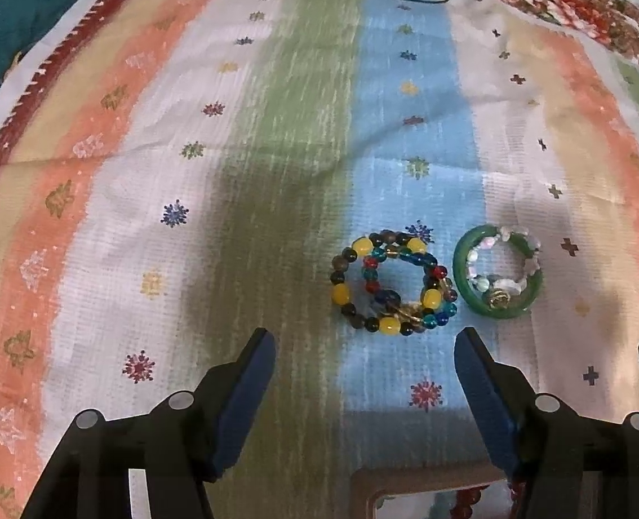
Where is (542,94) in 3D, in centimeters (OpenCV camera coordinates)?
(26.8, -20.4, 32.4)

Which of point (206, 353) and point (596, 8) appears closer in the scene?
point (206, 353)

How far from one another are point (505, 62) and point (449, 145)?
20.5 centimetres

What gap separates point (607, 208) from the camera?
263 mm

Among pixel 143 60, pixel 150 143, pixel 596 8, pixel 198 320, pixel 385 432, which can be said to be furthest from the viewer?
pixel 596 8

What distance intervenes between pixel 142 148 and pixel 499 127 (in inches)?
13.32

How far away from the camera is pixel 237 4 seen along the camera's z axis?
1.220 ft

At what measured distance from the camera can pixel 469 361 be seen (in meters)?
0.10

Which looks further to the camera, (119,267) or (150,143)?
(150,143)

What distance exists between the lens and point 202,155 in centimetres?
27.0

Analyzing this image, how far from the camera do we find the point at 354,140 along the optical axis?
283 millimetres

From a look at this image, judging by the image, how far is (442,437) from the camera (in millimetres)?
193

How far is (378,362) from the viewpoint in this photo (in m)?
0.21

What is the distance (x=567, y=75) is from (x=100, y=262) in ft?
1.99

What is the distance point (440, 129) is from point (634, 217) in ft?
0.81

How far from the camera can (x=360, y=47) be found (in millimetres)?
338

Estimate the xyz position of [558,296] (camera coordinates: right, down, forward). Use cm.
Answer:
(19.0, 3.1, 22.8)

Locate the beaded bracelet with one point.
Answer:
[393, 282]
